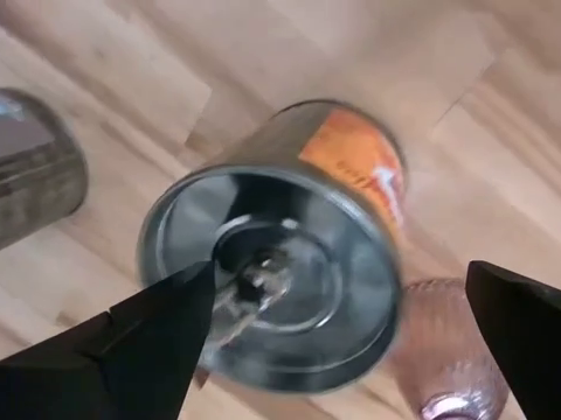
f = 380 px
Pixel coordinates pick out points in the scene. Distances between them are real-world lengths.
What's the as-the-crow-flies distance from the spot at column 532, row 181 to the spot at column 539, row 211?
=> 1.5 centimeters.
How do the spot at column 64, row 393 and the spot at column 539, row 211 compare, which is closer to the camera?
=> The spot at column 64, row 393.
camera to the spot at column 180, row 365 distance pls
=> 8.6 centimeters.
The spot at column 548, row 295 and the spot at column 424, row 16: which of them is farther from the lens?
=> The spot at column 424, row 16.
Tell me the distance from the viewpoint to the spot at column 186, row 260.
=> 11.9 centimeters.
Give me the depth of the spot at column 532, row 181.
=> 15.4 centimeters.
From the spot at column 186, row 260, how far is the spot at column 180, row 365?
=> 3.9 centimeters.
